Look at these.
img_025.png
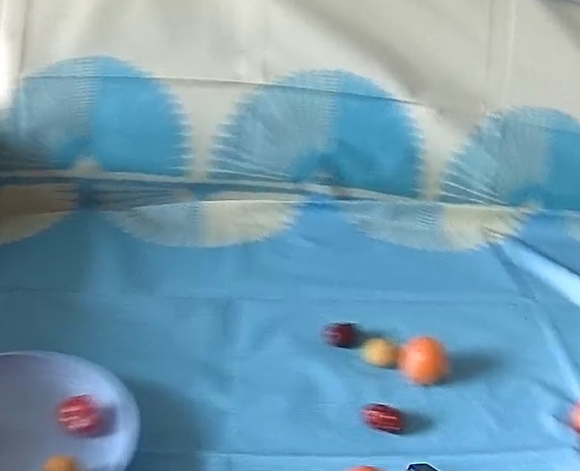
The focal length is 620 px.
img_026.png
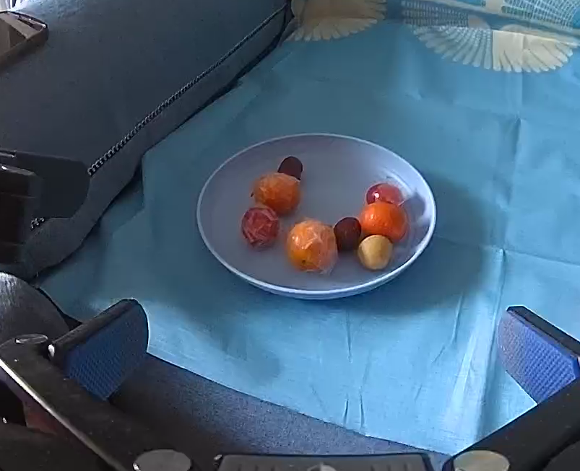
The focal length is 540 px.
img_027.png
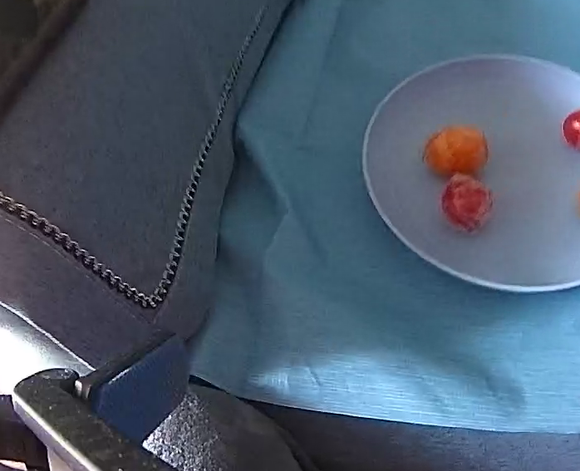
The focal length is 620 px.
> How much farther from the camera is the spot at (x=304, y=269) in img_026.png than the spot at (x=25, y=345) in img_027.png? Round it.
13 cm.
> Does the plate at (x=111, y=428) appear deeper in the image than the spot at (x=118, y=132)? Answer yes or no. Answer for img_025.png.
No.
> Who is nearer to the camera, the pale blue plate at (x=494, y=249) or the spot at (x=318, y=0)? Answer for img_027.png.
The pale blue plate at (x=494, y=249).
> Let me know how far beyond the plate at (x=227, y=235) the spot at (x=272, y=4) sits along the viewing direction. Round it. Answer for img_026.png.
27 cm.
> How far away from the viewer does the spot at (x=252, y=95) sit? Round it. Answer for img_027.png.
46 cm.
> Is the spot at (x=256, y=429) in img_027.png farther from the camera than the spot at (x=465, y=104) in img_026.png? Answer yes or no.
No.
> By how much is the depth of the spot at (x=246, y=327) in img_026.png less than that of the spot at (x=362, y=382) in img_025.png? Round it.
13 cm.
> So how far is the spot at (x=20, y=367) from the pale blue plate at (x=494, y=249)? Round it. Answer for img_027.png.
29 cm.
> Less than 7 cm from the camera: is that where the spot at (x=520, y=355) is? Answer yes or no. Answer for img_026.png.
No.
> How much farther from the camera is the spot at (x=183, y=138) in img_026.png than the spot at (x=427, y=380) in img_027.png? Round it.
23 cm.
